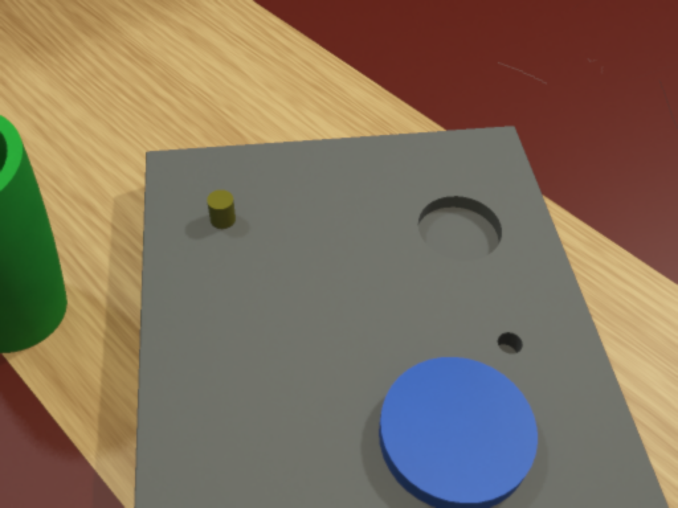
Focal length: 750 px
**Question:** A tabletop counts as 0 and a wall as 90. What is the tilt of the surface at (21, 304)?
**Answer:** approximately 84 deg

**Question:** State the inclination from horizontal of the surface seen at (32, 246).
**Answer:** approximately 86 deg

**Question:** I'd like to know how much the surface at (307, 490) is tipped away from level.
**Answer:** approximately 0 deg

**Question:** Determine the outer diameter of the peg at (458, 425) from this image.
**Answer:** approximately 2 in

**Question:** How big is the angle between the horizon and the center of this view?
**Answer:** approximately 52 deg

